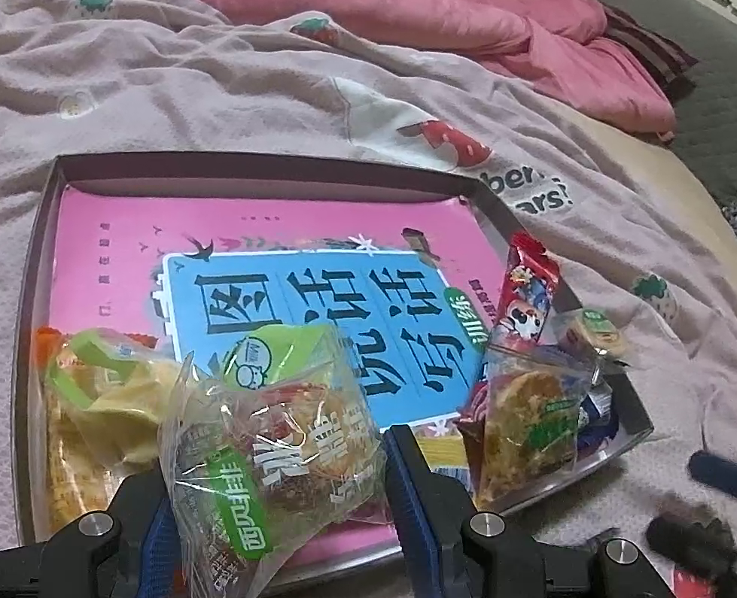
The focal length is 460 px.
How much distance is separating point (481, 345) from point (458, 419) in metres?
0.062

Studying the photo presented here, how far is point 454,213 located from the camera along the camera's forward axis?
34.2 cm

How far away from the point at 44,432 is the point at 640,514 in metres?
0.299

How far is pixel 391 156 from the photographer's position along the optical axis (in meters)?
0.378

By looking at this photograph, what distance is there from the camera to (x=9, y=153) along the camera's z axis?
208 millimetres

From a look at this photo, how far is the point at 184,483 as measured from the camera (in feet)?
0.273

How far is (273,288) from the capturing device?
235mm

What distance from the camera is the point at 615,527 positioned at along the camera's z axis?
210 mm

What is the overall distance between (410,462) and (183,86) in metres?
0.344

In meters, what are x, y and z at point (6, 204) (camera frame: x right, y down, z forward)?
(-0.198, -0.056, 0.197)

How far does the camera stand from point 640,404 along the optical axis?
0.238 metres

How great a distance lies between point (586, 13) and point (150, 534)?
5.826 ft

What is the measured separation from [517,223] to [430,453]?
0.214 meters

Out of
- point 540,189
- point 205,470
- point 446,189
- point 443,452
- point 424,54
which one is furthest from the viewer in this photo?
point 424,54

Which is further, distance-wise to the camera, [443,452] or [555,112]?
[555,112]

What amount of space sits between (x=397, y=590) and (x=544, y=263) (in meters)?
0.177

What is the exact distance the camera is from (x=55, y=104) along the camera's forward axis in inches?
10.68

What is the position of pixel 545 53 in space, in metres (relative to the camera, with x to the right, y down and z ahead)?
(0.429, -0.562, 0.918)

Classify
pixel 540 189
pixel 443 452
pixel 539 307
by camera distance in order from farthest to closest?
pixel 540 189
pixel 539 307
pixel 443 452

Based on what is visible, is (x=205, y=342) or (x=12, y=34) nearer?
(x=205, y=342)

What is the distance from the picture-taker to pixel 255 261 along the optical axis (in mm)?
244

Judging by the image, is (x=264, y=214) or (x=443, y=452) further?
(x=264, y=214)

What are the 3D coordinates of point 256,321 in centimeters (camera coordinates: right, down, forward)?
(-5.3, 1.1, 21.6)
